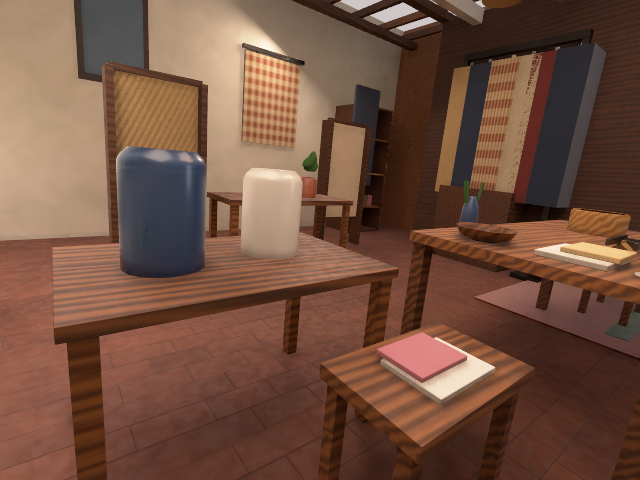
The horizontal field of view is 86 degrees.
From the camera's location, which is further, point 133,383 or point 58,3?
point 58,3

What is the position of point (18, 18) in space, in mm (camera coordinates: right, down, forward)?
(-2923, -2147, 3324)

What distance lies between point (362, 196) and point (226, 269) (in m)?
3.781

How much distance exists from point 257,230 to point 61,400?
113.5 cm

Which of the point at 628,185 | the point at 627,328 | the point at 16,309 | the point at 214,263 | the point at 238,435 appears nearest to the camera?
the point at 214,263

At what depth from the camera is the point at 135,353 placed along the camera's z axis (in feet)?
6.061

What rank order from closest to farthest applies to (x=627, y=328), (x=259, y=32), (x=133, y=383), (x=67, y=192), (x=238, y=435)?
(x=238, y=435)
(x=133, y=383)
(x=627, y=328)
(x=67, y=192)
(x=259, y=32)

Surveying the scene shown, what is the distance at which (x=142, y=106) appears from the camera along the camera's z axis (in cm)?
258.2

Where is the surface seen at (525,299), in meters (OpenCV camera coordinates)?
(1.911, 0.553, 3.189)

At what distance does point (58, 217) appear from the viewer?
3.861m

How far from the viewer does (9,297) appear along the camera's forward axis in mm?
2359

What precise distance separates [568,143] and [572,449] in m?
3.141

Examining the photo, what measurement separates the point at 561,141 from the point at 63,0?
5299 millimetres

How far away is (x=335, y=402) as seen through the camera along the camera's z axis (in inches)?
40.89

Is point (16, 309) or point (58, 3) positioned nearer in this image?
point (16, 309)

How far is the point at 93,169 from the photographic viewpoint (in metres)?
3.957

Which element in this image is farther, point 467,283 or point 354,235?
point 354,235

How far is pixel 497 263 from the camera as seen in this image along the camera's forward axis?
4.476 feet

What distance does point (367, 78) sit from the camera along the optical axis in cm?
607.5

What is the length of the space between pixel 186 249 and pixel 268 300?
0.306m

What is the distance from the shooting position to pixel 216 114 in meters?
4.649

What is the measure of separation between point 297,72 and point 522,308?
437.1 centimetres

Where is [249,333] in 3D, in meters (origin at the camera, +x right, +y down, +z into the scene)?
(-0.445, 0.590, 2.166)
